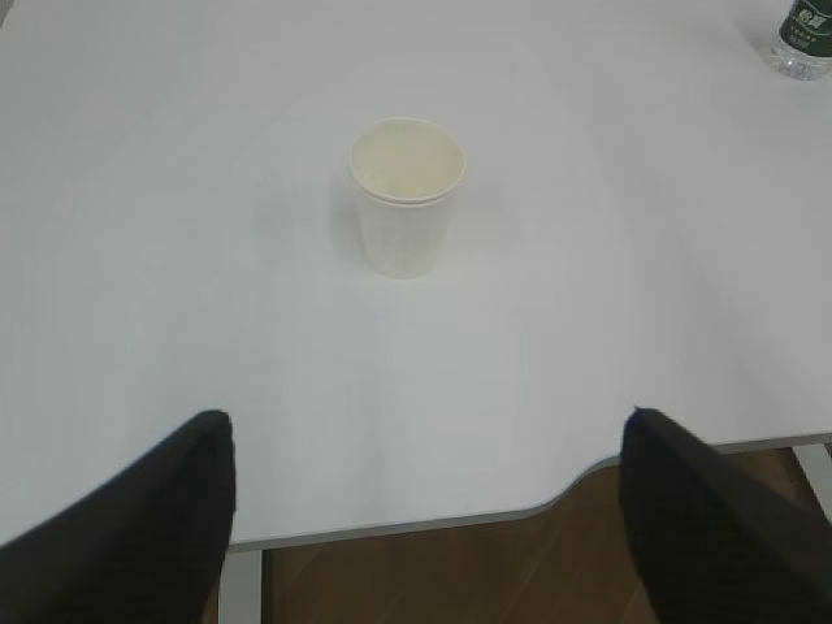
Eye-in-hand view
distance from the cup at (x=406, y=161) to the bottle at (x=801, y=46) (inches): 16
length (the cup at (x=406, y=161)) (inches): 4
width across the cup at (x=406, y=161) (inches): 2
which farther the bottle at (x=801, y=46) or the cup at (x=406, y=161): bottle
